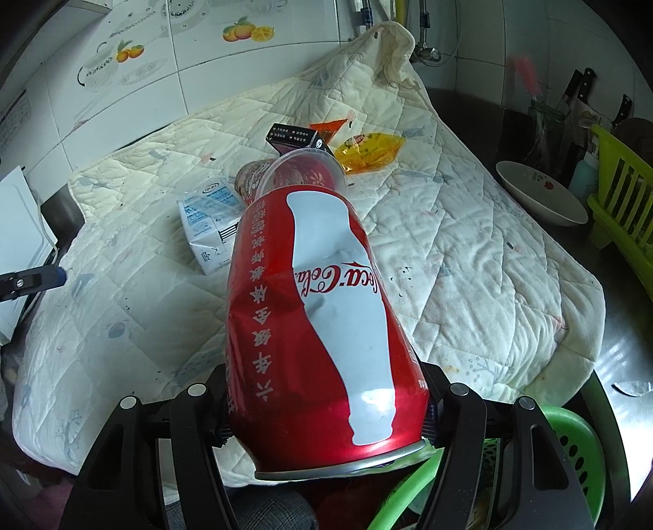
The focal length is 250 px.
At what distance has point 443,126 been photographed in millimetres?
341

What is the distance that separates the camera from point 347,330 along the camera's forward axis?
63 millimetres

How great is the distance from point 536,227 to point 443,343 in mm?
223

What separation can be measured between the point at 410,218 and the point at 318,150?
121mm

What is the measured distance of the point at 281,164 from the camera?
0.18 metres

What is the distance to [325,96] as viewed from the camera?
1.066ft

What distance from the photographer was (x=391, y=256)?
8.29 inches

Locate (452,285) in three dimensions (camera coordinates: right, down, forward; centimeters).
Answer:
(10.2, 0.7, 18.4)

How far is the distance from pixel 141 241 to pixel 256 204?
277mm

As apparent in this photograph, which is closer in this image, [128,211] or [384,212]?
[384,212]

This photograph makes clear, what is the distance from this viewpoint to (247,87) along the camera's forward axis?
36.6cm

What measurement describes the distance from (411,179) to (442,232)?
0.365 ft

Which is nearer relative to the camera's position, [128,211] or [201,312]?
[201,312]

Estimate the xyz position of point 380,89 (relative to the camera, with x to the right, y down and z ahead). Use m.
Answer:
(0.095, -0.328, 0.343)

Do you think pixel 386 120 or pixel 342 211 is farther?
pixel 386 120

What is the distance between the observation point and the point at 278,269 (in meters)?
0.08

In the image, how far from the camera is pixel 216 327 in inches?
6.94

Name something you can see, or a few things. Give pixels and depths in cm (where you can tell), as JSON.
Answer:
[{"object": "green basket", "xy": [571, 432]}, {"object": "red cola can", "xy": [322, 326], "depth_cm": 6.3}, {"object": "quilt", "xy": [469, 260], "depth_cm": 20.0}]
